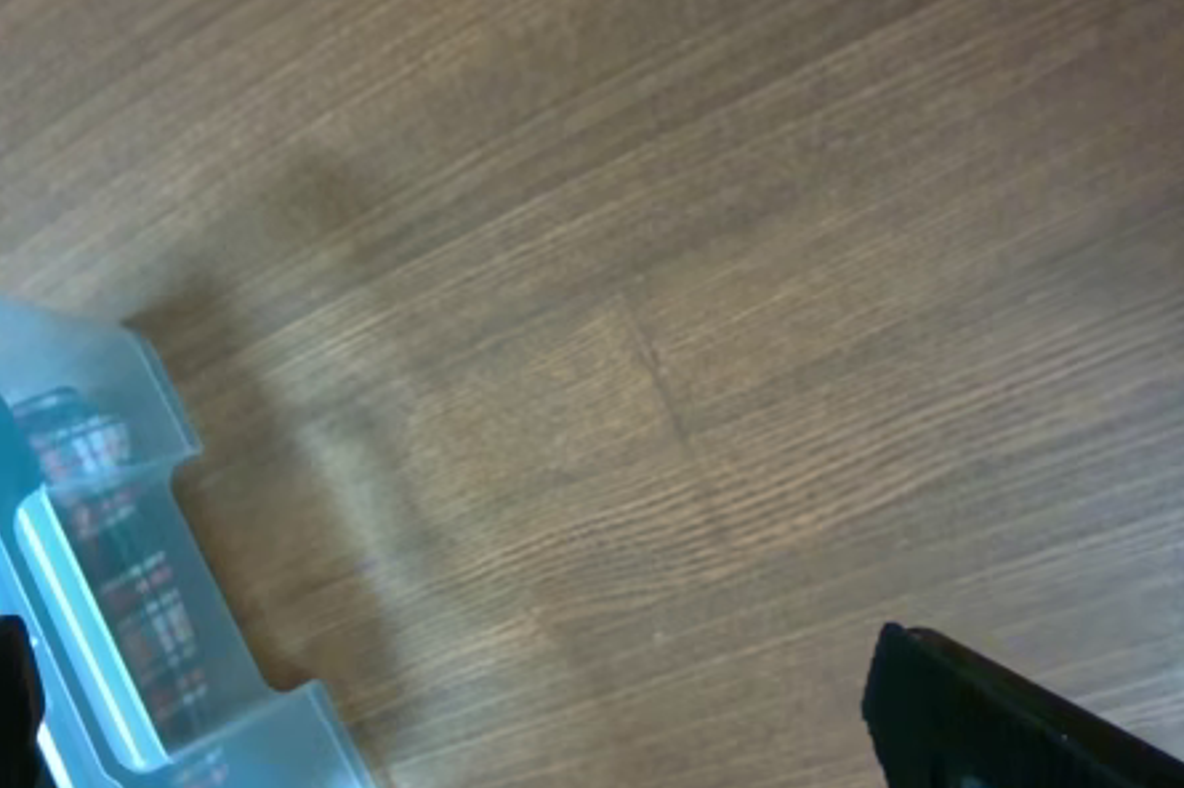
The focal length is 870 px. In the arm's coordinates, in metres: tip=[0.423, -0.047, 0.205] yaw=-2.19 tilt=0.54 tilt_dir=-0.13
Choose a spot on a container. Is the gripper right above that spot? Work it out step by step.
Container: pixel (142, 776)
Spot straight below the gripper: (642, 472)
Error right in the image ≈ -0.122 m
Error up in the image ≈ -0.075 m
Image right, in the arm's axes = (cos(yaw), sin(yaw)) = (cos(-2.19), sin(-2.19)) = (-0.580, -0.814)
Image up, in the arm's axes = (-sin(yaw), cos(yaw)) = (0.814, -0.580)
Move = error right × image right + error up × image up = -0.122 × (-0.580, -0.814) + (-0.075) × (0.814, -0.580) = (0.010, 0.143) m
New position = tip + move = (0.423, -0.047) + (0.010, 0.143) = (0.433, 0.096) m
Distance to move = √(0.010² + 0.143²) = 0.143 m
Lined up (within 0.02 m)? 0.143 ≥ 0.02, so no
